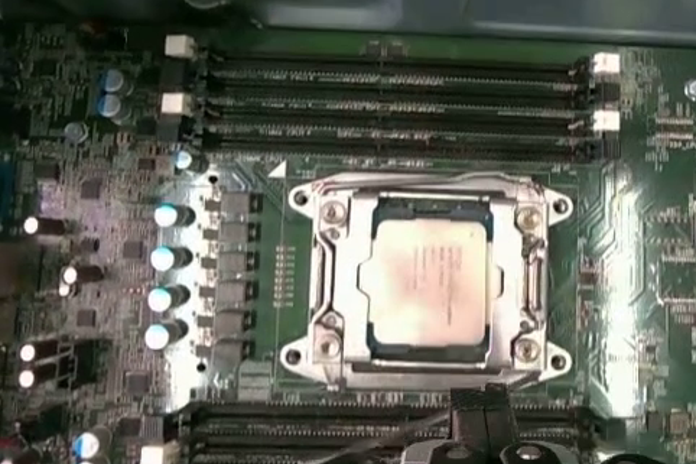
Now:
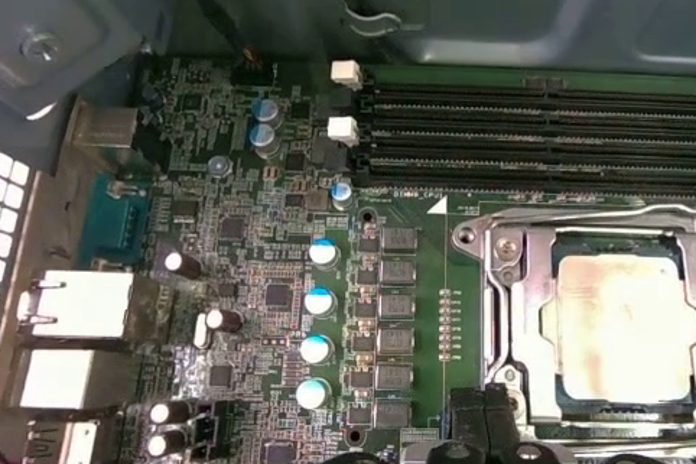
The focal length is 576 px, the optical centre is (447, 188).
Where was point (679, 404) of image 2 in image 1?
[474, 347]
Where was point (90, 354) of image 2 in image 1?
out of view
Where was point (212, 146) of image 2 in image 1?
[69, 112]
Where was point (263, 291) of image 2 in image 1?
[120, 246]
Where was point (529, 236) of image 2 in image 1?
[353, 201]
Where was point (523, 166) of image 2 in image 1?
[358, 133]
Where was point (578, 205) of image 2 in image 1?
[407, 170]
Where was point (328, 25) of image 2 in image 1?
out of view
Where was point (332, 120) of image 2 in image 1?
[165, 97]
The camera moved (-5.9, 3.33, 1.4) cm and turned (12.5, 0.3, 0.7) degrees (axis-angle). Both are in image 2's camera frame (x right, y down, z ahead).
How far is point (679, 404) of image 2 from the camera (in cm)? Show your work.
Same point in image 1: (474, 347)
Lens distortion: small
Without the rotation = (474, 347) rotated by (-12.5, -0.3, -0.7) degrees = (476, 493)
Shift in x = 476 - 679 = -203 px
Pixels from centre = 476 - 447 = 29 px
Depth = (focal length * move right - pixels from centre * move ahead) / shift = (576 * (-5.9) - 29 * 1.4) / (-203) = (-3398.4 - 40.6) / (-203) = -3439 / (-203) = 16.9 cm
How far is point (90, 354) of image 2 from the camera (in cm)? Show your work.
Same point in image 1: out of view, so can't triangulate
Depth by eye ~ 14.2 cm
